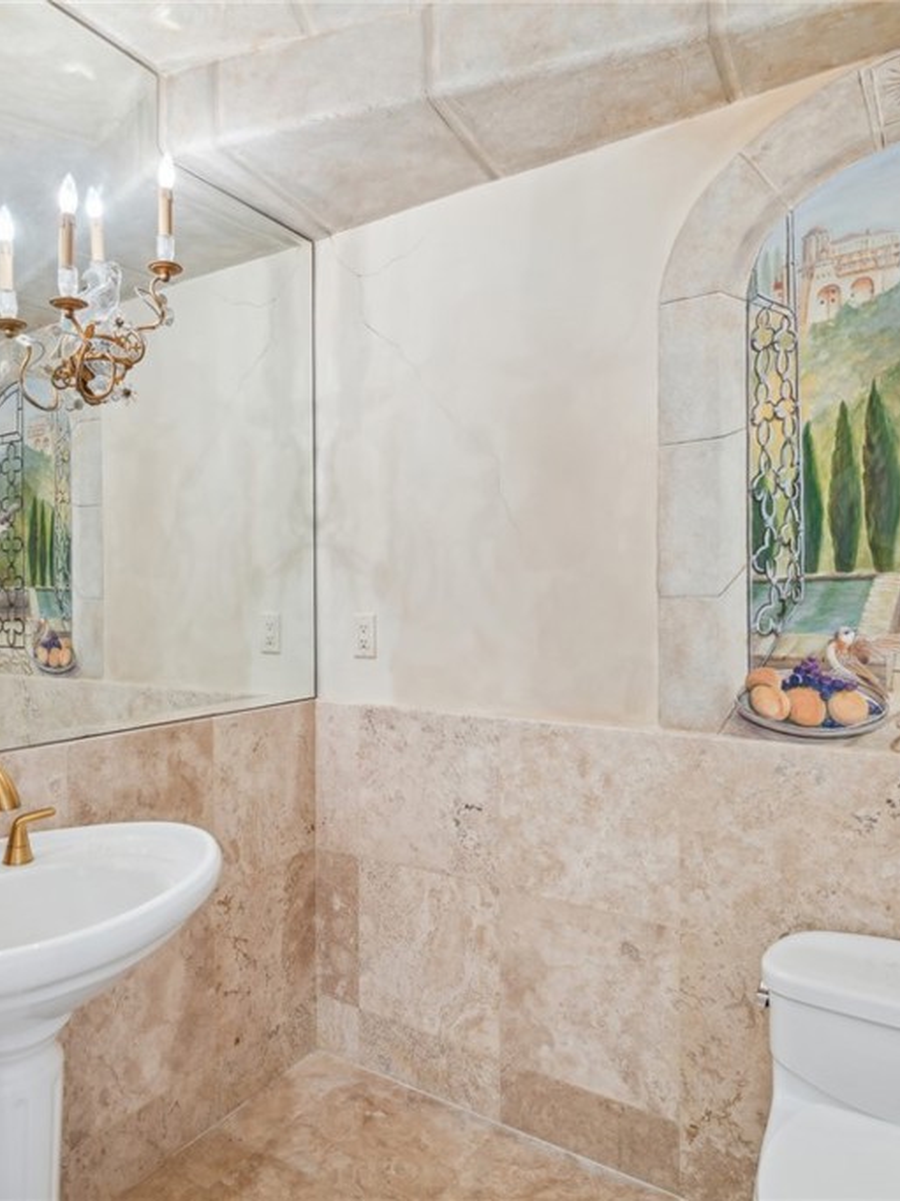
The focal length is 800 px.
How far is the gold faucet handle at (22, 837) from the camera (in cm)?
143.7
